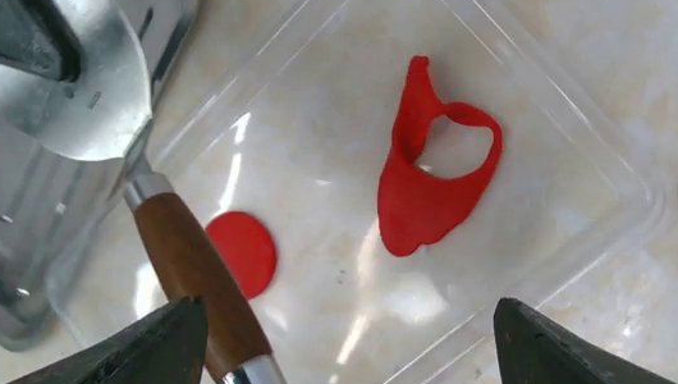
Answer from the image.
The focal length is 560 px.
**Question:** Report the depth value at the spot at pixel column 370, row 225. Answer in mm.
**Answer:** roughly 360 millimetres

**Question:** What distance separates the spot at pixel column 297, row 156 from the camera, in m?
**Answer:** roughly 0.380 metres

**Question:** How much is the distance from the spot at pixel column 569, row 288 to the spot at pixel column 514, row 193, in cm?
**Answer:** roughly 6.4 centimetres

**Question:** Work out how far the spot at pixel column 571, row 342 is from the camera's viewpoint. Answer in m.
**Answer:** roughly 0.107 metres

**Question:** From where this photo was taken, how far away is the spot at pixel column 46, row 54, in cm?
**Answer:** roughly 23.8 centimetres

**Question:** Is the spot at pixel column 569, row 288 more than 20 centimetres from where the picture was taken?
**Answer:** yes

